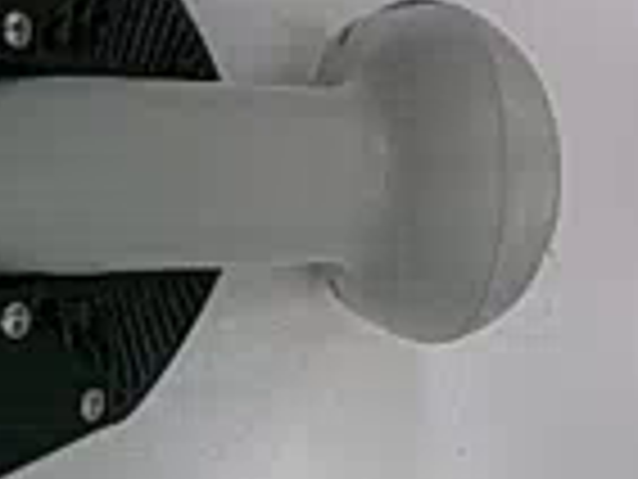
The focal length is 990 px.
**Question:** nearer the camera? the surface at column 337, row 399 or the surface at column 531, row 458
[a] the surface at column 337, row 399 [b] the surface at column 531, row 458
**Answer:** [a]

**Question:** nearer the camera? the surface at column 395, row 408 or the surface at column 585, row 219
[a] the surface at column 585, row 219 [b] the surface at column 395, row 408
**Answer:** [b]

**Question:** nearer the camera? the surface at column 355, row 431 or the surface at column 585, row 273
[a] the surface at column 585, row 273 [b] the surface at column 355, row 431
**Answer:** [b]

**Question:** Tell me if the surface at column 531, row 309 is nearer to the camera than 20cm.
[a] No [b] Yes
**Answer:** [a]

